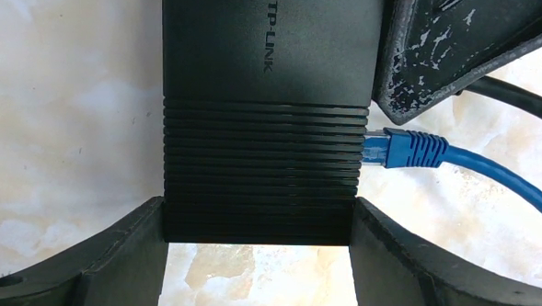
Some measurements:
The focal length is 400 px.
Could you work out the distance between the plug at (408, 151) and the point at (462, 266)?
[1] 0.06 m [2] 0.10 m [3] 0.04 m [4] 0.16 m
[1]
Please determine whether the plug at (408, 151) is closer to the camera than the switch at (265, 47).
[1] Yes [2] No
[2]
Checking: how far is the point at (423, 185) from my camera right now?
[1] 0.27 m [2] 0.13 m [3] 0.18 m [4] 0.39 m
[3]
I'm checking: the point at (303, 154) further than 0.085 m from the camera?
[1] No [2] Yes
[2]
